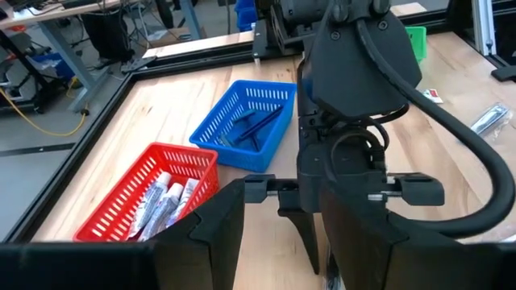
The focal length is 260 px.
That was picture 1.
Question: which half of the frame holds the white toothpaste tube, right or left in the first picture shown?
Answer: left

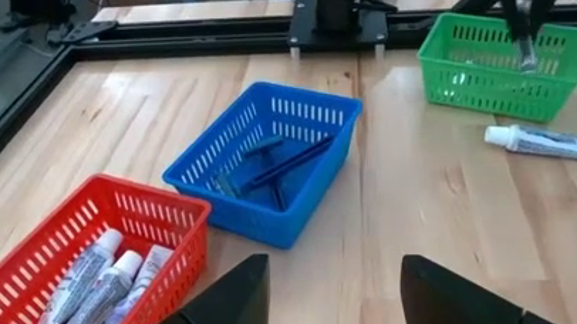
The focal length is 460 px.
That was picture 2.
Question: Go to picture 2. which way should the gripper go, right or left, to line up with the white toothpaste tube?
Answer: right

